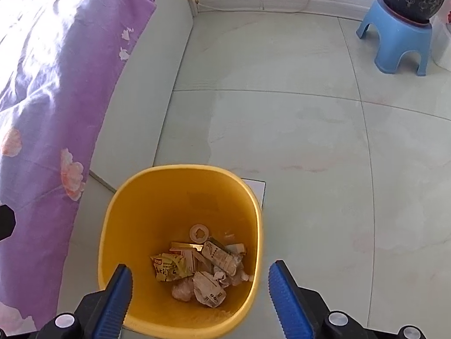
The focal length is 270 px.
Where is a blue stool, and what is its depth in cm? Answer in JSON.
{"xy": [401, 36], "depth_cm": 60.6}
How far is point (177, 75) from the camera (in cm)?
92.1
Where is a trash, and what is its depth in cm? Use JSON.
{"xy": [209, 293], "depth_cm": 46.8}
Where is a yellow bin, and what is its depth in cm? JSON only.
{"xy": [156, 208], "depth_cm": 44.6}
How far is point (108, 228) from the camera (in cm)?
35.4
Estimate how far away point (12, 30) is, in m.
0.552
